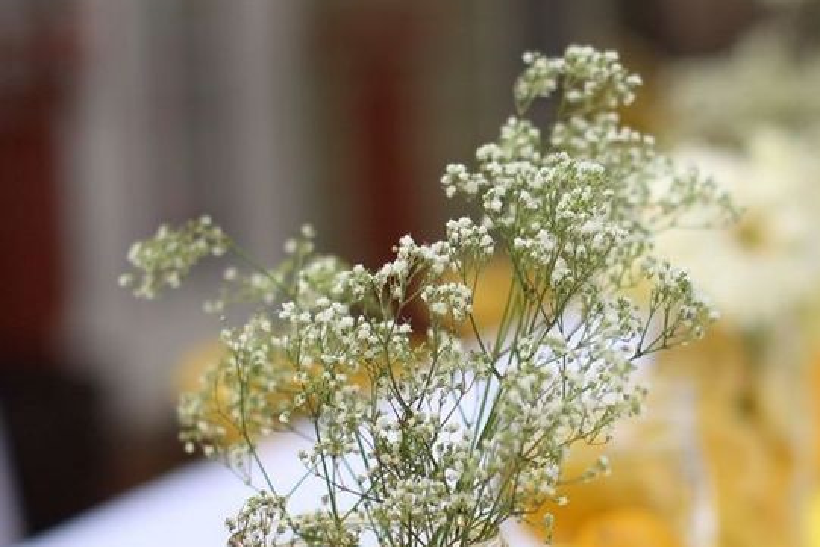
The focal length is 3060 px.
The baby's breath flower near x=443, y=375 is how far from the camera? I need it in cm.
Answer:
It's about 93.1 centimeters away.
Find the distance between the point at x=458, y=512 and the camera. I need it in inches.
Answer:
Its depth is about 37.0 inches.
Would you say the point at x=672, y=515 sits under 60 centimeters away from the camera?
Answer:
no
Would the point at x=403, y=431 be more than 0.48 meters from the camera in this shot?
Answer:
yes
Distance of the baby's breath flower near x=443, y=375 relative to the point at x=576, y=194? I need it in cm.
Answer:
Just about 6.8 centimeters.
